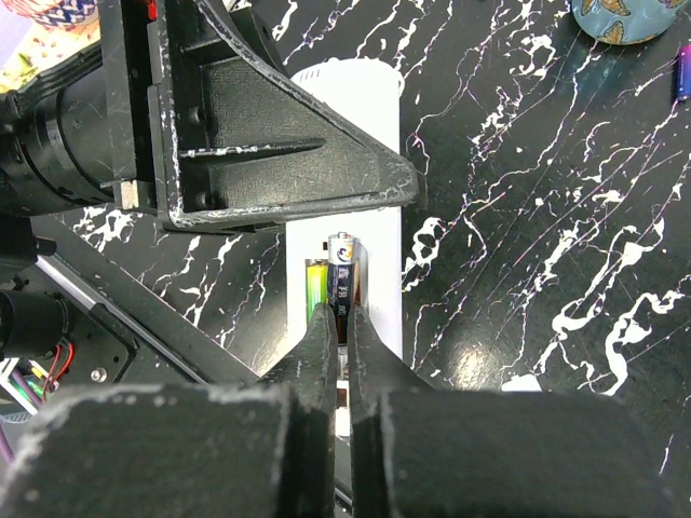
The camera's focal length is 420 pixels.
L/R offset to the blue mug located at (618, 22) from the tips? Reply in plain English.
The lateral offset of the blue mug located at (618, 22) from the gripper fingertips is 21 centimetres to the right.
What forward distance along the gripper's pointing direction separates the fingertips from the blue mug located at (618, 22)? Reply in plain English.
For the fingertips to be even with the blue mug located at (618, 22), the arm must advance 28 centimetres.
